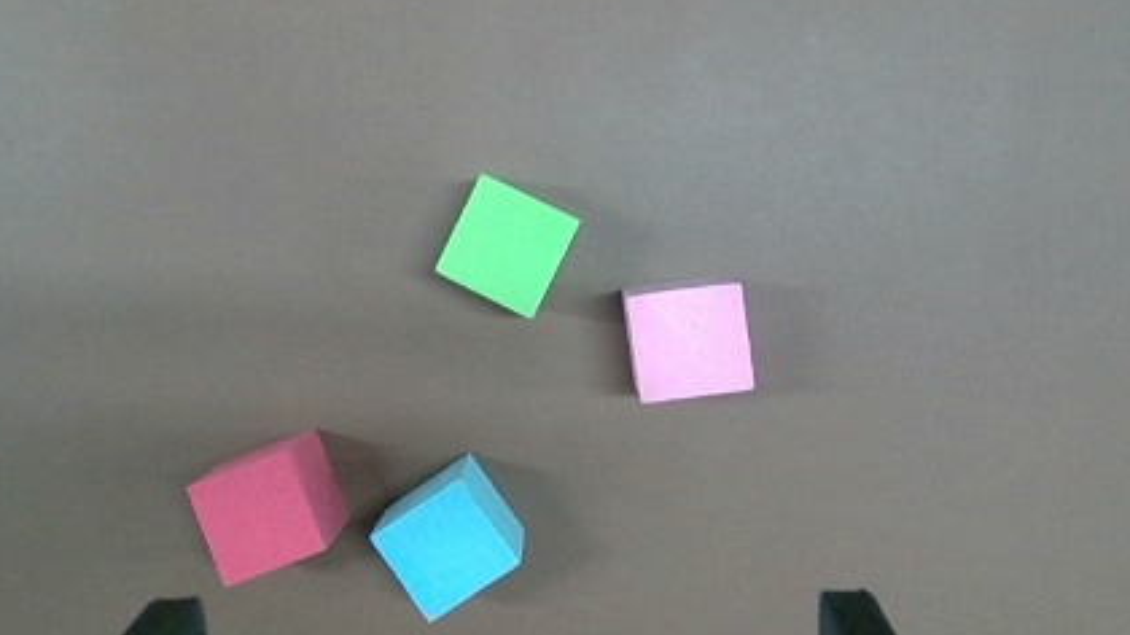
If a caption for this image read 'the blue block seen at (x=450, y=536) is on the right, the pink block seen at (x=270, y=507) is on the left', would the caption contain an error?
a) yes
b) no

b)

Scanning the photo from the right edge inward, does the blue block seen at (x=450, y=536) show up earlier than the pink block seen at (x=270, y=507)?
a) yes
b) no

a)

